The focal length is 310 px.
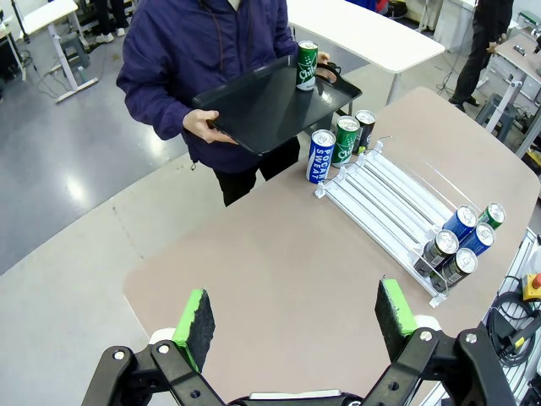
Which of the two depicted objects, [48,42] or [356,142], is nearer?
[356,142]

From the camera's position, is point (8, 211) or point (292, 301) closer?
point (292, 301)

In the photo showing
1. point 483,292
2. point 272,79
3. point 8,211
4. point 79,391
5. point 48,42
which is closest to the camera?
point 483,292

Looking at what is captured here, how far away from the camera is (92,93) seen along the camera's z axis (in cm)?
239.3

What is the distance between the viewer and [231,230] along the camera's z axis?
26.06 inches

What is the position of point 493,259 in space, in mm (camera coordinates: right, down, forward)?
(563, 133, 620)

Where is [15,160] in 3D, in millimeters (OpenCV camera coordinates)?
(-2176, -394, 1954)

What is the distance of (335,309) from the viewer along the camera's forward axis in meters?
0.568

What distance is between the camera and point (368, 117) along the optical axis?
70.8 cm

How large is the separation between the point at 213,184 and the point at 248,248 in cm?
123.2

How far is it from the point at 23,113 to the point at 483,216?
3.600m

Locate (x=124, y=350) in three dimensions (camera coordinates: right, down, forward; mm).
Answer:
(-52, 52, 93)

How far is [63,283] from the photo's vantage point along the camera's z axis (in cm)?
143.0

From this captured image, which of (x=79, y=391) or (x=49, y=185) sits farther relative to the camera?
(x=49, y=185)

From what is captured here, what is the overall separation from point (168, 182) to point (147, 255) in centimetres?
49.9

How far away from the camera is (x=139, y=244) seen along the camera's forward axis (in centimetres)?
159.0

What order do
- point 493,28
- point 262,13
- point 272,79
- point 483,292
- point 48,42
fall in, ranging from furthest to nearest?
point 48,42
point 493,28
point 272,79
point 262,13
point 483,292

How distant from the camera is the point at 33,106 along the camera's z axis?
2.361 m

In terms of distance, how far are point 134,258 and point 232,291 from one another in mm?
1163

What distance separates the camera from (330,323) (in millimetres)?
553

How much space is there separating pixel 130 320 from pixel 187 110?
1150 millimetres

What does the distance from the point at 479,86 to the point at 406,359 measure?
3.684m

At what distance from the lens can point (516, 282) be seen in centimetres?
72.6
